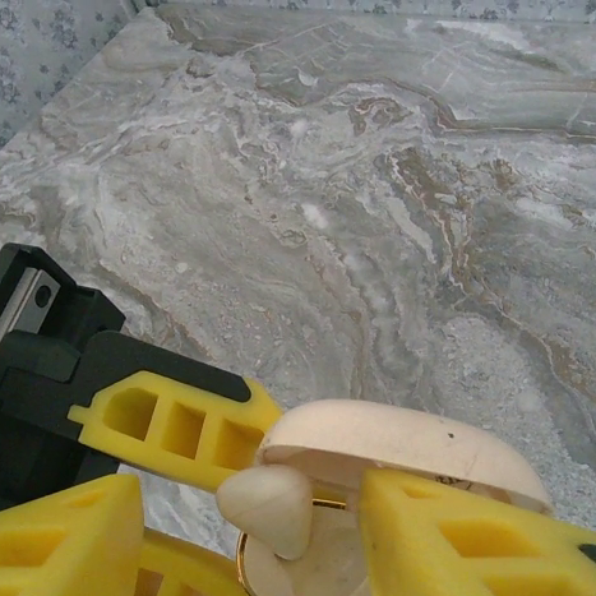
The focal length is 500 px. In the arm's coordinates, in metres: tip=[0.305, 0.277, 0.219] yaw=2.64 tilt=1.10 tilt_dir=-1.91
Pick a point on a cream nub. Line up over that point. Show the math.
Cream nub: at (269, 500)
Where the gripper would land: (251, 495)
Offset right in the picture ≈ 0.005 m
Offset up in the picture ≈ -0.002 m
Picture right, in the arm's axes = (cos(yaw), sin(yaw)) = (cos(2.64), sin(2.64)) = (-0.877, 0.481)
Picture up, in the arm's axes = (-sin(yaw), cos(yaw)) = (-0.481, -0.877)
Move = offset right * picture right + offset up * picture up = 0.005 * (-0.877, 0.481) + (-0.002) * (-0.481, -0.877) = (-0.003, 0.004) m
Goal = tip + move = (0.305, 0.277) + (-0.003, 0.004) = (0.302, 0.281) m
Length of the move = sqrt((-0.003)^2 + 0.004^2) = 0.005 m
Lined up to begin with (within 0.02 m)? 0.005 < 0.02, so yes
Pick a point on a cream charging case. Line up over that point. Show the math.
Cream charging case: at (410, 440)
Where the gripper would land: (251, 495)
Offset right in the picture ≈ 0.030 m
Offset up in the picture ≈ 0.005 m
Picture right, in the arm's axes = (cos(yaw), sin(yaw)) = (cos(2.64), sin(2.64)) = (-0.877, 0.481)
Picture up, in the arm's axes = (-sin(yaw), cos(yaw)) = (-0.481, -0.877)
Move = offset right * picture right + offset up * picture up = 0.030 * (-0.877, 0.481) + 0.005 * (-0.481, -0.877) = (-0.029, 0.010) m
Goal = tip + move = (0.305, 0.277) + (-0.029, 0.010) = (0.276, 0.287) m
Length of the move = sqrt((-0.029)^2 + 0.010^2) = 0.031 m
Lined up to begin with (within 0.02 m)? 0.031 >= 0.02, so no
